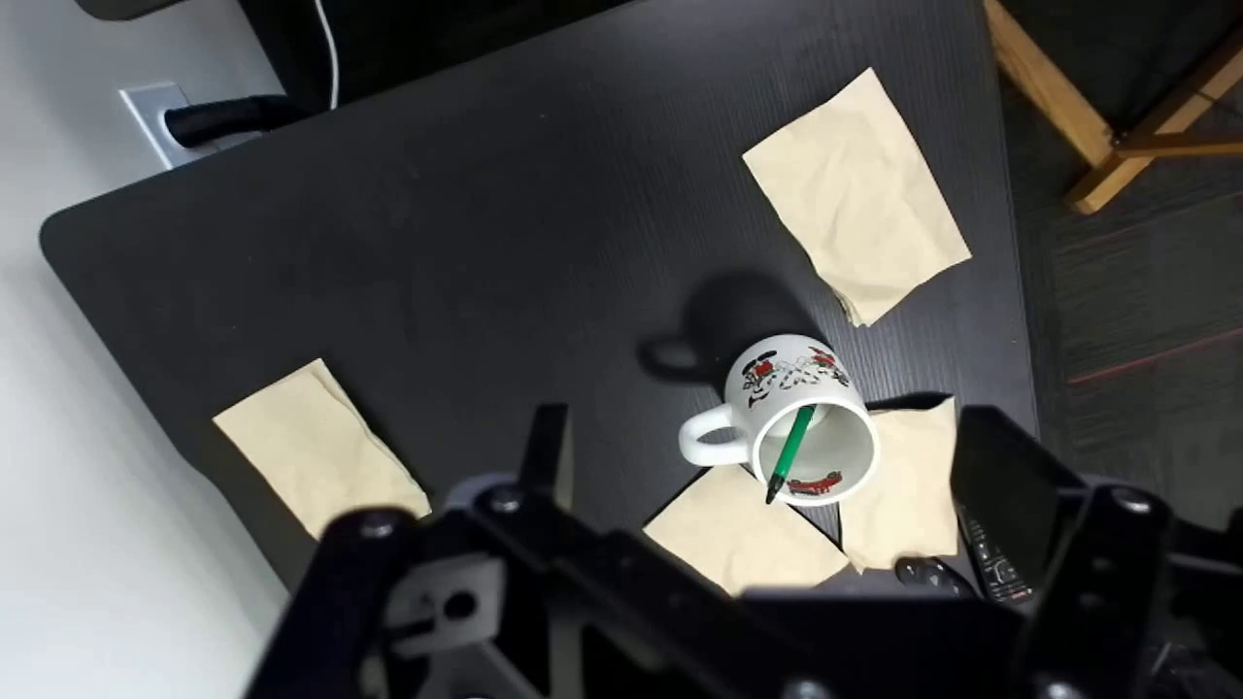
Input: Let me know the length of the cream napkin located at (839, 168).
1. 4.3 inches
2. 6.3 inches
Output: 2.
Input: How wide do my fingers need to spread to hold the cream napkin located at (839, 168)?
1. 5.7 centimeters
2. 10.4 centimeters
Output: 2.
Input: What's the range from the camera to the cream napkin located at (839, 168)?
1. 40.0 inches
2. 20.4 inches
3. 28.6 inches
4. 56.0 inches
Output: 2.
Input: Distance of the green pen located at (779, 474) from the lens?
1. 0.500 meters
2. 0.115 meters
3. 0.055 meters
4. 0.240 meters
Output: 1.
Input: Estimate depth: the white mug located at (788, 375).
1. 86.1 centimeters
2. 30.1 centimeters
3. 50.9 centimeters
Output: 3.
